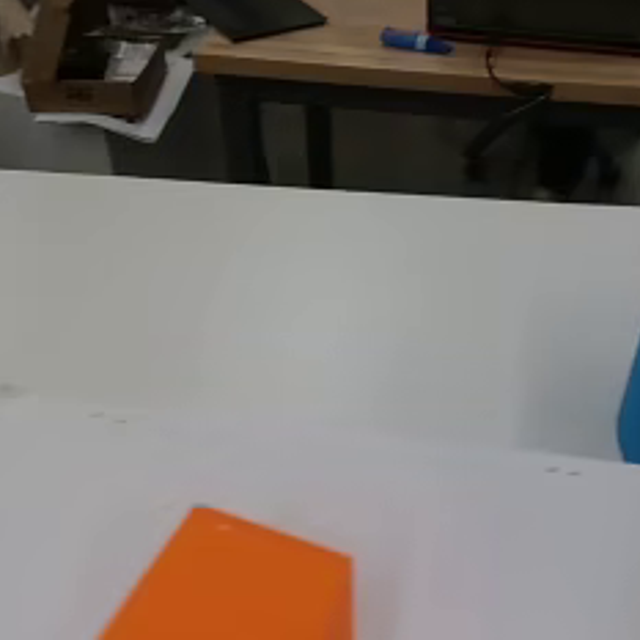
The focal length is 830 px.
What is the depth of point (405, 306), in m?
0.645
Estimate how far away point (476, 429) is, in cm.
55.3
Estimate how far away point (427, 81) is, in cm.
124.2
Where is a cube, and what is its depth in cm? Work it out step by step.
Position in the image: (234, 586)
Endpoints: (144, 574), (352, 574)
Apparent size = 352 − 144 = 208 px
Real size ≈ 5.8 cm
Distance from the camera = focal length × real size / apparent size = 830 × 5.8 / 208 = 23.1 cm
